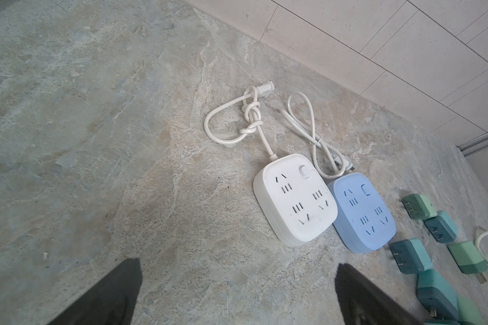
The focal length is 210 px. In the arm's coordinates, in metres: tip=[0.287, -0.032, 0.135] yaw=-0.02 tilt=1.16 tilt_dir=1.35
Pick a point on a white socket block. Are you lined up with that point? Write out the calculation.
White socket block: pixel (296, 202)
Where the gripper would land if lowered straight down: (177, 296)
Offset right in the picture ~ 0.123 m
Offset up in the picture ~ 0.089 m
Picture right, in the arm's axes = (cos(yaw), sin(yaw)) = (cos(-0.02), sin(-0.02)) = (1.000, -0.020)
Picture up, in the arm's axes = (-sin(yaw), cos(yaw)) = (0.020, 1.000)
Move = offset right * picture right + offset up * picture up = 0.123 * (1.000, -0.020) + 0.089 * (0.020, 1.000) = (0.125, 0.087) m
Target = tip + move = (0.287, -0.032) + (0.125, 0.087) = (0.412, 0.055) m
Length of the move = sqrt(0.125**2 + 0.087**2) = 0.152 m
Lined up (within 0.02 m)? 0.152 >= 0.02, so no
